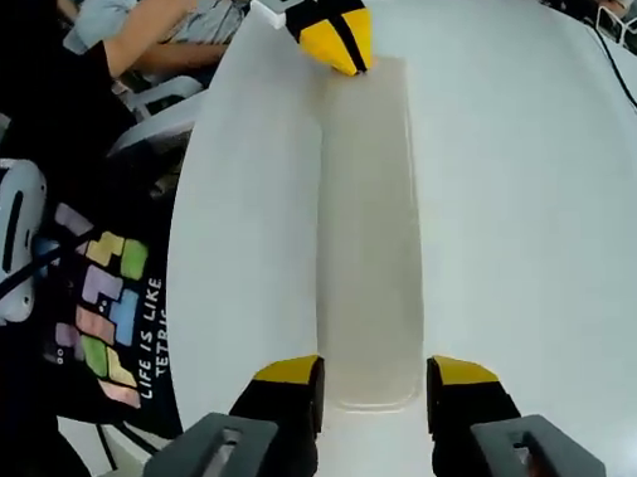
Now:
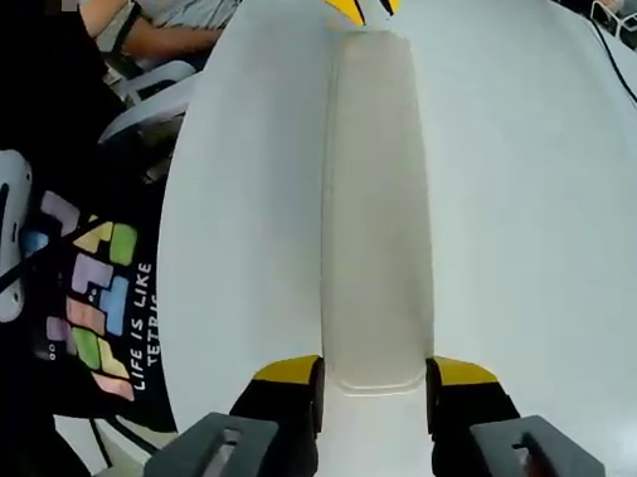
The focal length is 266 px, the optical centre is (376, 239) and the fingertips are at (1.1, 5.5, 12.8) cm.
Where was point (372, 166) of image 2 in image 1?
[367, 193]
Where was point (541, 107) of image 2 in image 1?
[539, 118]
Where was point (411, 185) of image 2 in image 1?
[402, 211]
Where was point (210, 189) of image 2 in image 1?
[217, 208]
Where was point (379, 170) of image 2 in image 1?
[374, 197]
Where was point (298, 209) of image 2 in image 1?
[299, 229]
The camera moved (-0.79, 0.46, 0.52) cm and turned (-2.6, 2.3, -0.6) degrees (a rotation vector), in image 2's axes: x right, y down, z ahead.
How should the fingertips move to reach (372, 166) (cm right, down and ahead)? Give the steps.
Same point in image 1: (367, 193)
Lens distortion: small
Corrected for the turn = (367, 193) rotated by (2.6, -2.3, 0.6) degrees = (357, 180)
Shift in x = 357 - 372 = -15 px
Pixels from centre = 357 - 376 = -19 px
Depth = (focal length * move right - pixels from centre * move ahead) / shift = (266 * (-0.79) - (-19) * 0.52) / (-15) = (-210.14 - (-9.88)) / (-15) = -200.26 / (-15) = 13.4 cm
Right of the camera = (x - centre x) * depth / focal length = (372 - 376) * 13.4 / 266 = -0.2 cm
Down from the camera = (y - centre y) * depth / focal length = (166 - 239) * 13.4 / 266 = -3.7 cm
From the fingertips = (right, down, depth) - fingertips = (-0.2, -3.7, 13.4) - (1.1, 5.5, 12.8) = (-1.3, -9.2, 0.6) cm
Between the fingers? no
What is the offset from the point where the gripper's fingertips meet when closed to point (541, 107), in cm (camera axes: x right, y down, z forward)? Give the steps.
Same point in image 1: (539, 118)
Lens distortion: too large to triangulate
Depth ~ 19.0 cm
Right of the camera ~ 15.4 cm
Down from the camera ~ -12.3 cm
From the fingertips = (right, down, depth) - fingertips = (15.4, -12.3, 19.0) - (1.1, 5.5, 12.8) = (14.3, -17.8, 6.2) cm
Between the fingers? no
